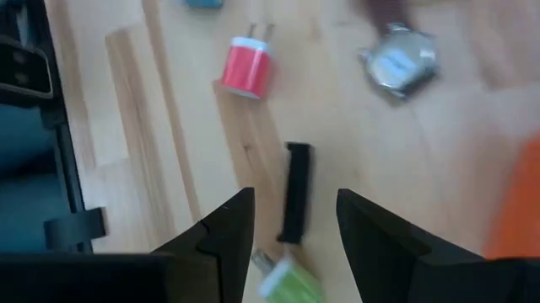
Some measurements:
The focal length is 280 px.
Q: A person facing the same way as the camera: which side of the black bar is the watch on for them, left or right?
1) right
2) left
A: 1
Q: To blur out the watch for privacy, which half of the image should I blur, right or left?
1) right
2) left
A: 1
